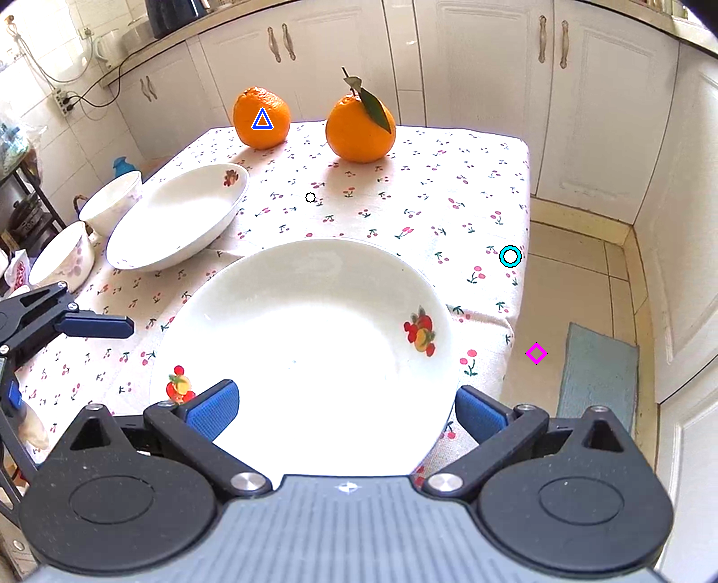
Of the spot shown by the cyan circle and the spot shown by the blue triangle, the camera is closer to the spot shown by the cyan circle.
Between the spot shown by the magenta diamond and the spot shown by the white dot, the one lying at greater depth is the spot shown by the magenta diamond.
